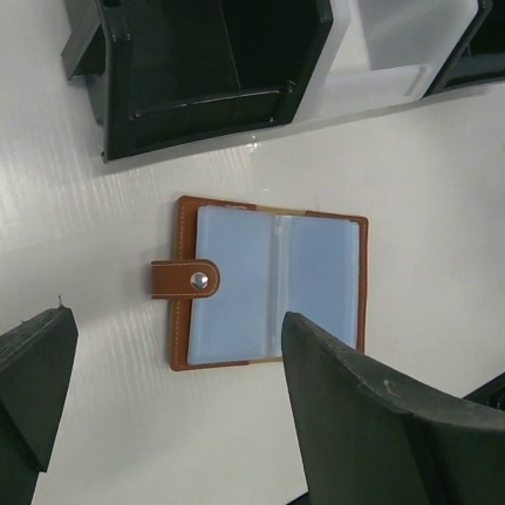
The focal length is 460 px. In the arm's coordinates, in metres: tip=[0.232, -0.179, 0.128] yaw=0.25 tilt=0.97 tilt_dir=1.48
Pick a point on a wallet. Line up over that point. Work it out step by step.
Wallet: at (250, 263)
Spot straight below the gripper: (90, 295)
Gap right in the picture ≈ 0.097 m
Gap up in the picture ≈ 0.020 m
Picture right, in the arm's axes = (cos(yaw), sin(yaw)) = (cos(0.25), sin(0.25)) = (0.969, 0.247)
Picture up, in the arm's axes = (-sin(yaw), cos(yaw)) = (-0.247, 0.969)
Move = gap right * picture right + gap up * picture up = 0.097 * (0.969, 0.247) + 0.020 * (-0.247, 0.969) = (0.089, 0.043) m
Target = tip + move = (0.232, -0.179) + (0.089, 0.043) = (0.321, -0.136) m
Distance to move = sqrt(0.089^2 + 0.043^2) = 0.099 m
Lined up before the move (within 0.02 m)? 0.099 >= 0.02, so no
